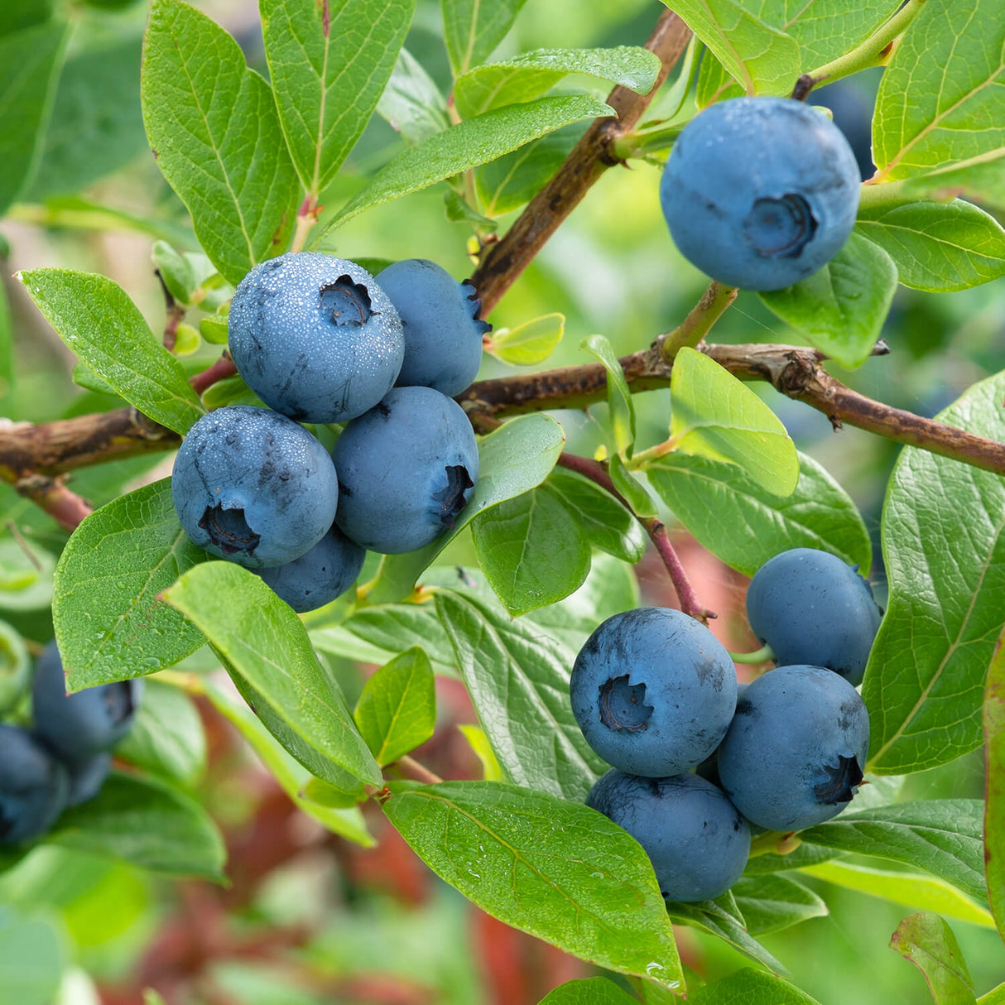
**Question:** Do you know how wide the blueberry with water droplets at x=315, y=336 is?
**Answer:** 1.6 cm

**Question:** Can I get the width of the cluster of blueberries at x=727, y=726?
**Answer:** 2.9 cm

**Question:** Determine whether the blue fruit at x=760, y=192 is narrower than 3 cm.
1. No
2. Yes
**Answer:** 2

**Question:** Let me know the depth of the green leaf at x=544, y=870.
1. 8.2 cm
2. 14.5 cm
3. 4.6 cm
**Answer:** 2

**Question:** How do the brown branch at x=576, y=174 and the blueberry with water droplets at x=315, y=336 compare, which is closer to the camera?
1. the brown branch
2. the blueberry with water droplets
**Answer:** 2

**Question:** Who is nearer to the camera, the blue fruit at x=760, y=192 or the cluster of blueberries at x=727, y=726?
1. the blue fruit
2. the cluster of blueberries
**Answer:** 1

